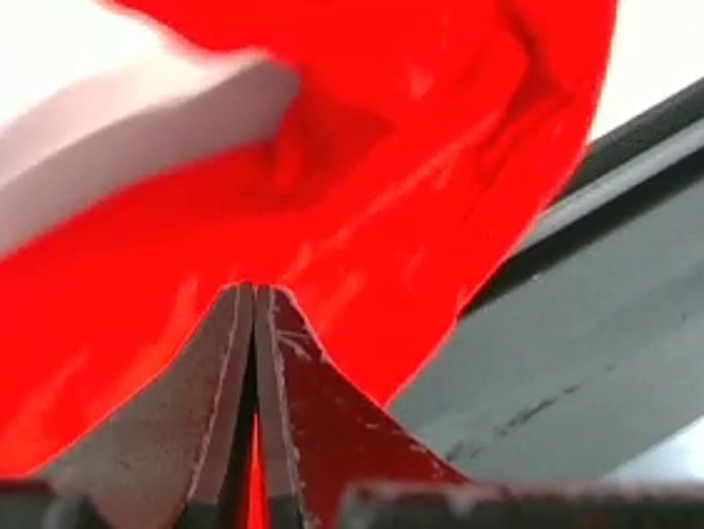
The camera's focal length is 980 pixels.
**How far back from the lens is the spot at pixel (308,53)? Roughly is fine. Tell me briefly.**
The spot at pixel (308,53) lies at roughly 22 centimetres from the camera.

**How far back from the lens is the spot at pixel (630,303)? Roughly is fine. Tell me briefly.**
The spot at pixel (630,303) lies at roughly 34 centimetres from the camera.

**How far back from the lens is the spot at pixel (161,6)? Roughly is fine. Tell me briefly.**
The spot at pixel (161,6) lies at roughly 20 centimetres from the camera.

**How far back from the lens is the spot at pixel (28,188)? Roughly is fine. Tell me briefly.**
The spot at pixel (28,188) lies at roughly 22 centimetres from the camera.

